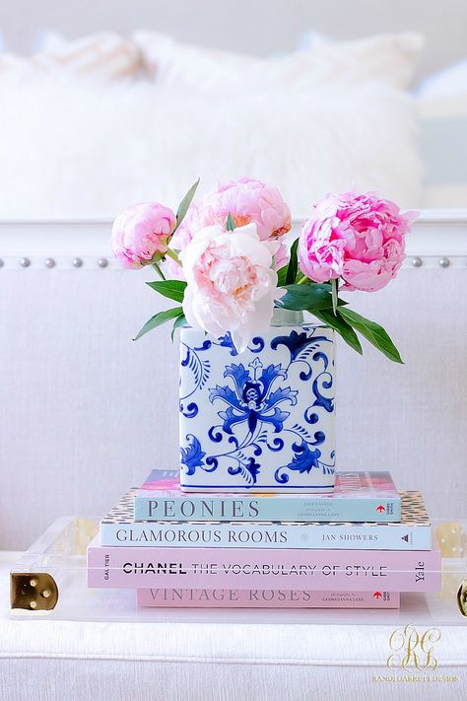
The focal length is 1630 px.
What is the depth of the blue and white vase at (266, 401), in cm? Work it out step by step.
Edge pixels: (275, 310), (275, 490)
Physical size ~ 16.9 cm
Size in pixels = 490 - 310 = 180 px
Depth = focal length * physical size / size in pixels = 1630 * 16.9 / 180 = 153.0 cm
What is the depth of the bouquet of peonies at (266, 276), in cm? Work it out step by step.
Edge pixels: (111, 244), (402, 265)
Physical size ~ 26.3 cm
Size in pixels = sqrt((402 - 111)**2 + (265 - 244)**2) = 292 px
Depth = focal length * physical size / size in pixels = 1630 * 26.3 / 292 = 146.8 cm
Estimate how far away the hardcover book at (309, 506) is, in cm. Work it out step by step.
Edge pixels: (134, 496), (399, 497)
Physical size ~ 24.4 cm
Size in pixels = sqrt((399 - 134)**2 + (497 - 496)**2) = 265 px
Depth = focal length * physical size / size in pixels = 1630 * 24.4 / 265 = 150.1 cm
